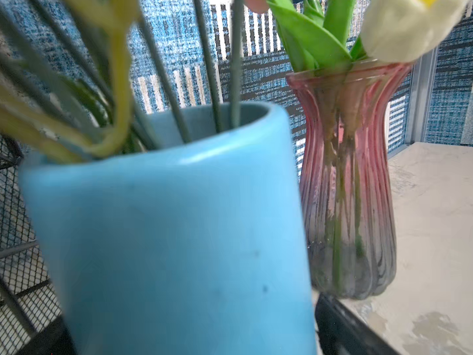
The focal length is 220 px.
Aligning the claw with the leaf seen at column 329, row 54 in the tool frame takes 89 millimeters right and 89 millimeters up.
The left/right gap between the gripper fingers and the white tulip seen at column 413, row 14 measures 72 millimeters right.
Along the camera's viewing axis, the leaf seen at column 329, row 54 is 156 millimeters out.
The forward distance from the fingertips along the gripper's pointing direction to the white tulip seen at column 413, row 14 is 28 millimeters.
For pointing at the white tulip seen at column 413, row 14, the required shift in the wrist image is up.
